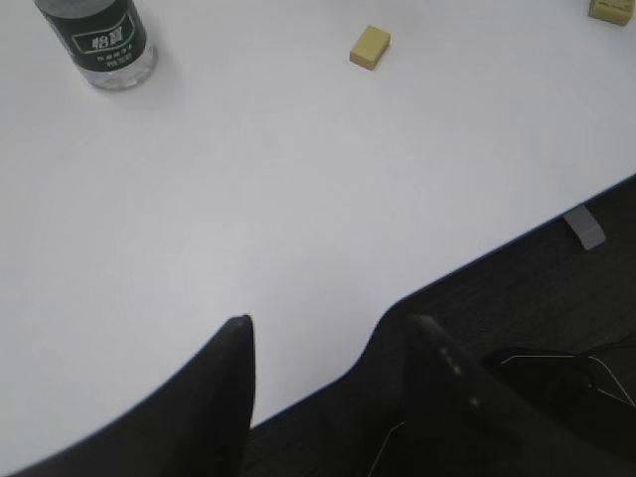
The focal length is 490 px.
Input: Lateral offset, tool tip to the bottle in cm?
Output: left 14.8
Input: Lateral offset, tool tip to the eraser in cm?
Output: right 3.5
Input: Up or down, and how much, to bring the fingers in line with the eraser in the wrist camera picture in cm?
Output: up 6.7
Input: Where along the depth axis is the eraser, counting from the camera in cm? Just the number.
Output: 38.5
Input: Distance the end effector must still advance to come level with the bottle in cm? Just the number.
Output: 24.6
